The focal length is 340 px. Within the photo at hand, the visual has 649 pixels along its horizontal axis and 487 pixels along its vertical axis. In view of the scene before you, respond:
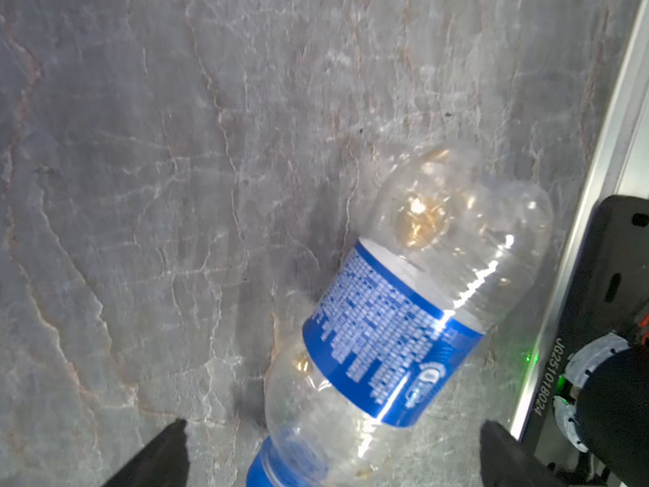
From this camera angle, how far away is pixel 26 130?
5.30 inches

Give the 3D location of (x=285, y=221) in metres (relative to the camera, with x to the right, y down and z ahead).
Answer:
(-0.017, -0.009, 0.153)

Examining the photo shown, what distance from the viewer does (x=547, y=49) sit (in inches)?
5.94

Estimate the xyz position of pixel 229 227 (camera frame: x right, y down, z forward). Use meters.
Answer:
(-0.041, -0.006, 0.151)

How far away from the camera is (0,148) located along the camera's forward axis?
5.31 inches

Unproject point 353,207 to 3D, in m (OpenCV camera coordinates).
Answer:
(0.014, -0.016, 0.155)

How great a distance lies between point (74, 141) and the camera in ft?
0.450

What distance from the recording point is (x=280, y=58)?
13.9 centimetres

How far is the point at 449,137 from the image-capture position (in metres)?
0.154

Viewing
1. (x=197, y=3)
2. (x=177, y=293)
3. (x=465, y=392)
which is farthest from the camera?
(x=465, y=392)

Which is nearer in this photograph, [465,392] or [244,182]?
[244,182]

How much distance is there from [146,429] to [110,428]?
1.6cm

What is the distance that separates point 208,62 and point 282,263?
0.273 ft

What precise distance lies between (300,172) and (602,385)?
179 millimetres

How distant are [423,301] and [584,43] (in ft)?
0.474

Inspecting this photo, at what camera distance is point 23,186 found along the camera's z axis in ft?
0.454

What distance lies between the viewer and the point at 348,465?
11.7 cm

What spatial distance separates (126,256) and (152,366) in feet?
0.165

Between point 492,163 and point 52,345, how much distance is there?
0.707 ft

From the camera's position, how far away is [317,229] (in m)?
0.155

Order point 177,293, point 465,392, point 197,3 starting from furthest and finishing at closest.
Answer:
1. point 465,392
2. point 177,293
3. point 197,3

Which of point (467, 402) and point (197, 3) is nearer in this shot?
point (197, 3)

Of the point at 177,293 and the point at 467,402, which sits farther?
the point at 467,402
